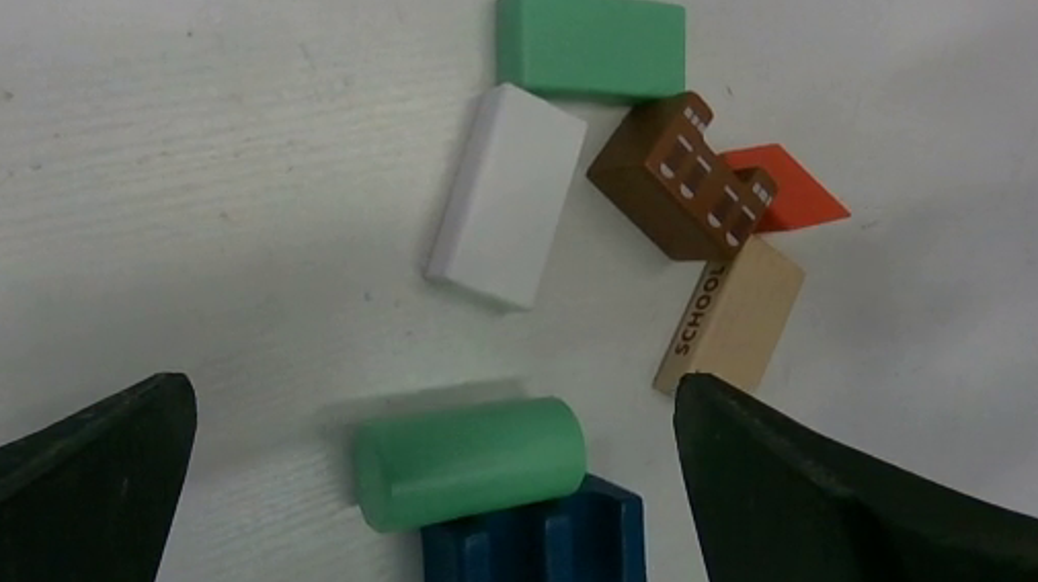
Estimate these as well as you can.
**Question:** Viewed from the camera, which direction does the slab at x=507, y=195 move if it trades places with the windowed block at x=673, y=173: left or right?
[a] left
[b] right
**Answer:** b

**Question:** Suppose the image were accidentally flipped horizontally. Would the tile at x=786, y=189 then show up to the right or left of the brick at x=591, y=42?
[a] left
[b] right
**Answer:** a

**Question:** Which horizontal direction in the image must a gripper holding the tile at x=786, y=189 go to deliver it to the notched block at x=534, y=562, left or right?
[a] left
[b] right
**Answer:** a

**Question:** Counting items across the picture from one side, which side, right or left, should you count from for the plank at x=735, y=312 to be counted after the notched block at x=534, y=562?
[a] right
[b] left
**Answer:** b

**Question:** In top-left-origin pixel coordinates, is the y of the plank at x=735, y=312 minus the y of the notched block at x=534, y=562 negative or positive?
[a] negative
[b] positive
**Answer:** a

